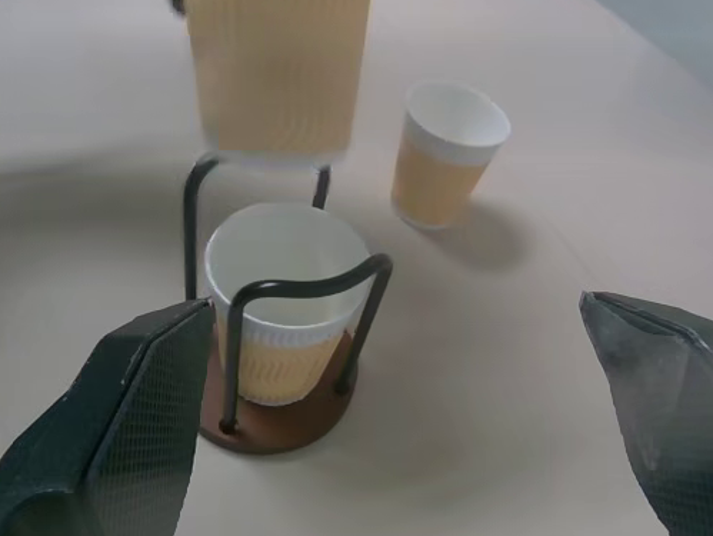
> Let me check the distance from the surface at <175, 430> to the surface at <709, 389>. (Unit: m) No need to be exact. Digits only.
0.07
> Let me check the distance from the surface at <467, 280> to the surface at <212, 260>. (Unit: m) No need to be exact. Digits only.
0.21
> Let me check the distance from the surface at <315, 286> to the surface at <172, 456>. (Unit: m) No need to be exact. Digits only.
0.12
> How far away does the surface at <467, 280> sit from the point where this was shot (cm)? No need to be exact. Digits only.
39
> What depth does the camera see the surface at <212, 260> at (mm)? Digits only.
229
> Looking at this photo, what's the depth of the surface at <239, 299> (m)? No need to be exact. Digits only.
0.20
